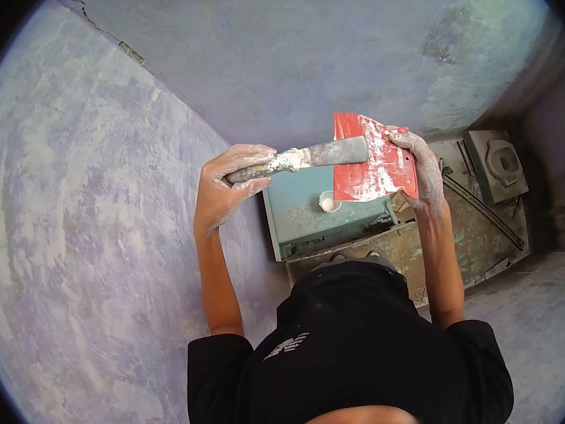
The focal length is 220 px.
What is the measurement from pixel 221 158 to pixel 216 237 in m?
0.124

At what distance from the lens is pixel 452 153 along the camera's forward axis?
129.1 cm

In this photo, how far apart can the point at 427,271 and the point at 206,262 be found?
14.97 inches

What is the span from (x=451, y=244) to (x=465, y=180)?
1.581 metres

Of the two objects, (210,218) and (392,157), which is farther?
(210,218)

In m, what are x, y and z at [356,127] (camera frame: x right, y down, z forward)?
(0.095, -0.111, 0.256)

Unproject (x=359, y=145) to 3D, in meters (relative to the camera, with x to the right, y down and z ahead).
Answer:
(0.092, -0.081, 0.243)

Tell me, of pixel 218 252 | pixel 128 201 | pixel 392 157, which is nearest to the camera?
pixel 392 157

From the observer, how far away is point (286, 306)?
44.2 cm

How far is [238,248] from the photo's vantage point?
86.0 centimetres

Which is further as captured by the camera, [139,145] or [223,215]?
[139,145]

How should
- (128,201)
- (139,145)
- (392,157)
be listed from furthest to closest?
1. (139,145)
2. (128,201)
3. (392,157)

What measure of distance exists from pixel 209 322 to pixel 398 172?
413mm

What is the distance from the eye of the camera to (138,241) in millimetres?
383

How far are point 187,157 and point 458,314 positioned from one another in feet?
2.684

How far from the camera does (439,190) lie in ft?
0.751

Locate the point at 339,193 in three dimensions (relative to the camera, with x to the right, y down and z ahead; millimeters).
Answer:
(65, -21, 241)

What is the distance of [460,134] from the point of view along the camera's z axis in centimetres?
119.7

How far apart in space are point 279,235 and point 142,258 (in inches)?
26.21

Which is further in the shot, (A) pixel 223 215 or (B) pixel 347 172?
(A) pixel 223 215

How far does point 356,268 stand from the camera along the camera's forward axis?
0.505 metres

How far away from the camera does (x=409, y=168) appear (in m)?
0.235

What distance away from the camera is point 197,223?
303 millimetres
